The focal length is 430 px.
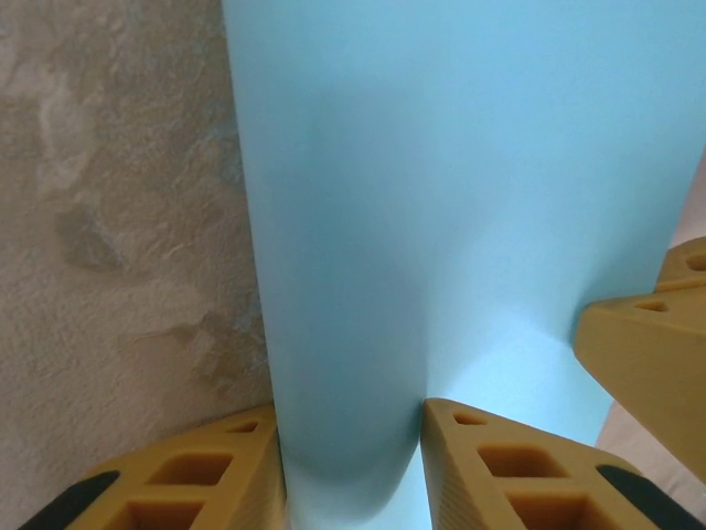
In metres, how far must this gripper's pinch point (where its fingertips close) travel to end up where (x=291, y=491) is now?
0.019

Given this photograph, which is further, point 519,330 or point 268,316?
point 519,330

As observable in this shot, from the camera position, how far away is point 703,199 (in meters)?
0.140

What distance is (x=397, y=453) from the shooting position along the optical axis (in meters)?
0.088

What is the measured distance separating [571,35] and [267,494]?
3.67 inches

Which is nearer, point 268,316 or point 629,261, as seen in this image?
point 268,316

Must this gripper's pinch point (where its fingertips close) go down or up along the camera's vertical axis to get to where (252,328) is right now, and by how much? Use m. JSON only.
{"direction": "up", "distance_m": 0.022}

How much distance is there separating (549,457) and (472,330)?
0.031 metres

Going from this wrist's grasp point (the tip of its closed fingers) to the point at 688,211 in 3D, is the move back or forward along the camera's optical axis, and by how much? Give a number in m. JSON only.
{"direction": "forward", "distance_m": 0.045}

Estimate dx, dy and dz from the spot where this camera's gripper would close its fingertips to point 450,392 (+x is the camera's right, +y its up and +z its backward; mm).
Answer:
(22, 5, -2)

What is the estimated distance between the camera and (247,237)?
0.242ft

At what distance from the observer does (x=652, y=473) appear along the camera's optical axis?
0.226 metres

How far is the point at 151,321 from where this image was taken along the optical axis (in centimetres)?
7.1

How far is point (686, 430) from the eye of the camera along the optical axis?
0.081 m

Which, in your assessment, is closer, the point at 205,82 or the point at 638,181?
the point at 205,82

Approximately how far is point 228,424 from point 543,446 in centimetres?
5.5

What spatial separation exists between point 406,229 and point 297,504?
0.203ft

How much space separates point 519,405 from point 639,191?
0.190 ft

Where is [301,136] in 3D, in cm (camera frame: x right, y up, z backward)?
(-0.7, 1.8, -6.0)

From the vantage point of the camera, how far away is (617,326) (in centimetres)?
9.1

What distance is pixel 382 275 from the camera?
0.073 m

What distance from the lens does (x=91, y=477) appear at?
6.3cm

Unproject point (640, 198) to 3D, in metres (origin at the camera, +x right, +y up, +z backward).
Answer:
(0.063, 0.014, -0.092)

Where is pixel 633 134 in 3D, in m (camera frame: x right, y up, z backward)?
(0.056, 0.025, -0.084)

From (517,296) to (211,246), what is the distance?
0.211 ft
